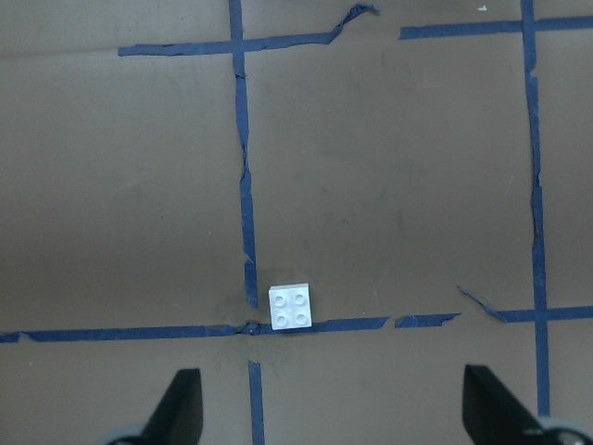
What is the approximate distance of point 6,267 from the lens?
0.37m

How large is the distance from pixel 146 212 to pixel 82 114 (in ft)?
0.33

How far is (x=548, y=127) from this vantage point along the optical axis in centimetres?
35.3

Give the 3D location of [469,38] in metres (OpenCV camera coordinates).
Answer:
(0.140, -0.151, 0.353)

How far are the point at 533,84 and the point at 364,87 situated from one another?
0.451 ft

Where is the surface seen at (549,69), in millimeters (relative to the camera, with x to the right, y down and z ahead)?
(206, -125, 351)

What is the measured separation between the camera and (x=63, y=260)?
0.37m

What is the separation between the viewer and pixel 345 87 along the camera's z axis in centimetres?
35.8

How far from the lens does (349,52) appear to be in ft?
1.17

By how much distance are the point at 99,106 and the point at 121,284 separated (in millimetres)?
153

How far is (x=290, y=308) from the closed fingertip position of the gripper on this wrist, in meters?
0.18

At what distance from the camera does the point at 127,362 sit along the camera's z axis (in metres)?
0.37

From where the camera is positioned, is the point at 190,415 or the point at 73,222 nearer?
the point at 190,415

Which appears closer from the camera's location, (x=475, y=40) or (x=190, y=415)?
(x=190, y=415)

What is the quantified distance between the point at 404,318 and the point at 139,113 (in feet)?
0.93

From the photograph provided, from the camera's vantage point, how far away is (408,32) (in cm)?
35.5

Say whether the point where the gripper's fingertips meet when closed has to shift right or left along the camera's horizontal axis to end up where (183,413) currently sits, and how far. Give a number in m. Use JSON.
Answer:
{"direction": "left", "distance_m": 0.045}

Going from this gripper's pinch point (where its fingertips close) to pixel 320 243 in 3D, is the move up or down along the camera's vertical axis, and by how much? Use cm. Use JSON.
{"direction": "up", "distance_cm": 4.0}

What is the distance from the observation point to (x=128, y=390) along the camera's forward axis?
371mm

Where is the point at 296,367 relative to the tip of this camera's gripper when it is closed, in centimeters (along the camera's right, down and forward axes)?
(-1.3, 6.5, 20.5)

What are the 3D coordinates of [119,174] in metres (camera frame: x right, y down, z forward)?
(-0.152, -0.041, 0.367)

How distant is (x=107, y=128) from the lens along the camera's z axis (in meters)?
0.37

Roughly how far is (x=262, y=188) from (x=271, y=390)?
17.2cm

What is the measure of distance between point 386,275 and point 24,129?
334 millimetres
